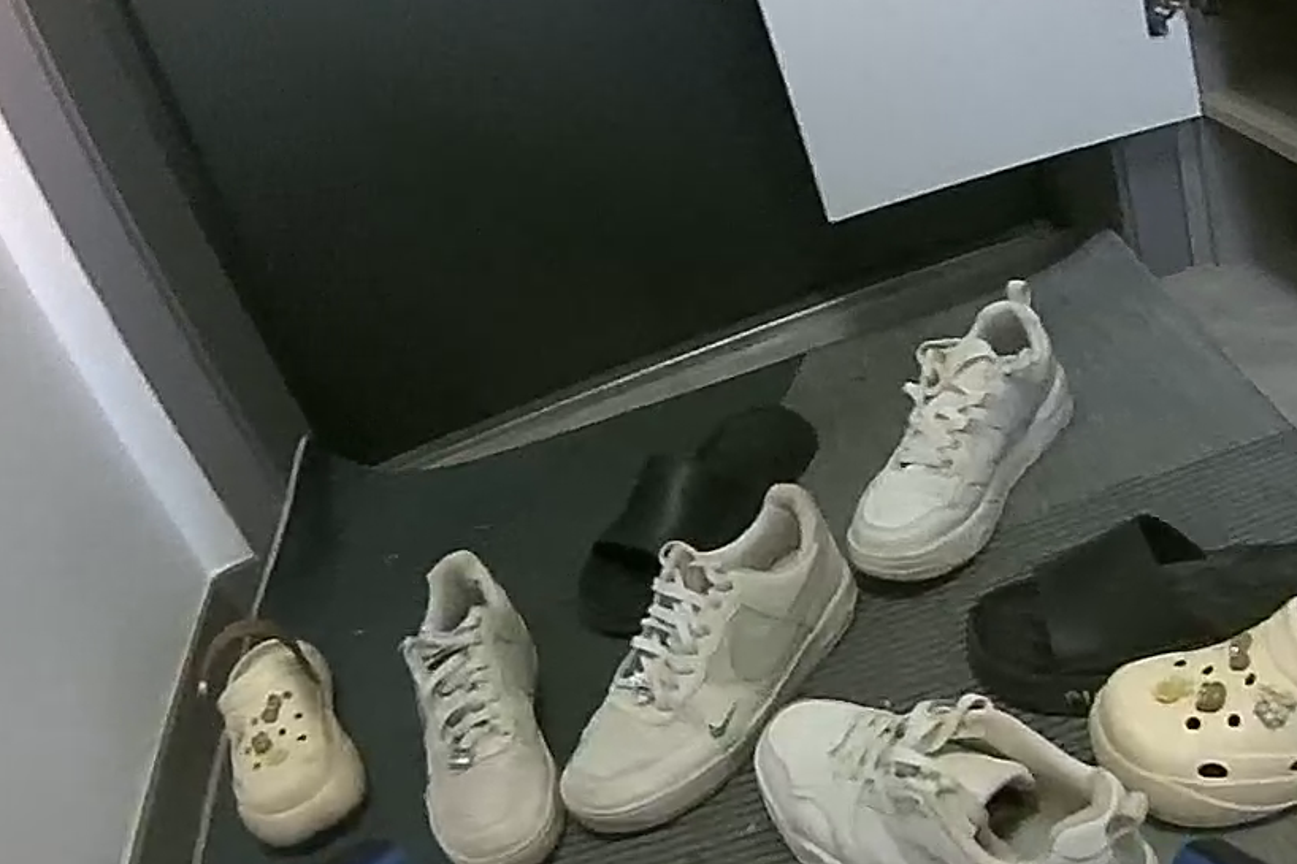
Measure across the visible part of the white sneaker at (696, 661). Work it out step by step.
Actual span ≈ 26.9 cm
Opposite edges: (574, 815), (817, 512)
Span in pixels = √((817 - 574)² + (815 - 512)²) = 388 px
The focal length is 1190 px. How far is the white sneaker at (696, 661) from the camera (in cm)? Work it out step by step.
Distance = focal length × actual span / span in pixels = 1190 × 26.9 / 388 = 82.5 cm
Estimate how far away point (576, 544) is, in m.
1.07
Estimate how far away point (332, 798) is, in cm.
84.0
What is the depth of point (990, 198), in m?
1.25
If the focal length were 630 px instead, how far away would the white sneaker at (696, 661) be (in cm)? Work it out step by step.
Distance = focal length × actual span / span in pixels = 630 × 26.9 / 388 = 43.7 cm
